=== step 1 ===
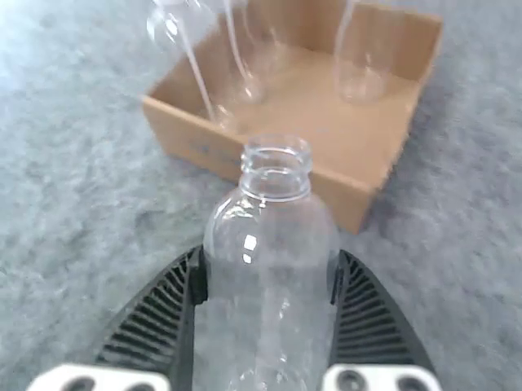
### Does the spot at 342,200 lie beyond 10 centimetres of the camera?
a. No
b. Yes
b.

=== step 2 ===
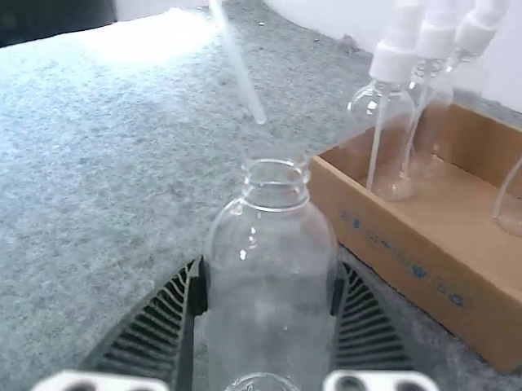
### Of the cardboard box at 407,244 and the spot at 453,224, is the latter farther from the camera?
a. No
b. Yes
b.

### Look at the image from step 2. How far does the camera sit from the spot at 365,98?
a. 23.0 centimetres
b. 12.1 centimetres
a.

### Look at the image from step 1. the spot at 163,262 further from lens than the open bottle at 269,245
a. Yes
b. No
a.

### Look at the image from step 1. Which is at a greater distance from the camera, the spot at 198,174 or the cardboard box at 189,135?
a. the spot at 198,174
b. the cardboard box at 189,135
a.

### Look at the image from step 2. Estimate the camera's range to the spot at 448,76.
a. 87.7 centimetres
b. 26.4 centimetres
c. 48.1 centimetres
b.

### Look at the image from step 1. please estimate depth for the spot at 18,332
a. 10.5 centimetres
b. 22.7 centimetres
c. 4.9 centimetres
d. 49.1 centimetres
b.

